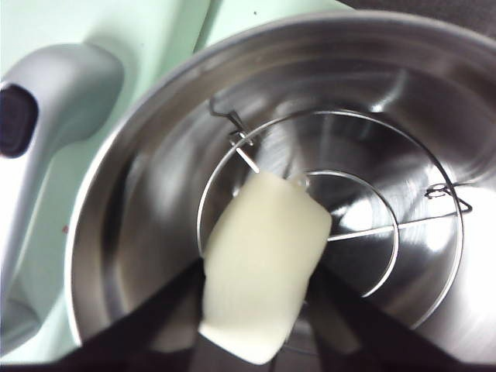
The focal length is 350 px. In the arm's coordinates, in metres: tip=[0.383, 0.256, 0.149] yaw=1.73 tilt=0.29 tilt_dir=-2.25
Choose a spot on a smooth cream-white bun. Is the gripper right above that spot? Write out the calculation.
Smooth cream-white bun: pixel (263, 263)
Going straight down, the gripper lands at: (257, 268)
Offset right in the image: about 0.005 m
Offset up in the image: about 0.009 m
Image right, in the arm's axes = (cos(yaw), sin(yaw)) = (cos(1.73), sin(1.73)) = (-0.159, 0.987)
Image up, in the arm's axes = (-sin(yaw), cos(yaw)) = (-0.987, -0.159)
Move = offset right * image right + offset up * image up = 0.005 * (-0.159, 0.987) + 0.009 * (-0.987, -0.159) = (-0.010, 0.004) m
Target = tip + move = (0.383, 0.256) + (-0.010, 0.004) = (0.373, 0.260) m
Distance to move = sqrt((-0.010)^2 + 0.004^2) = 0.011 m
Lined up (within 0.02 m)? 0.011 < 0.02, so yes
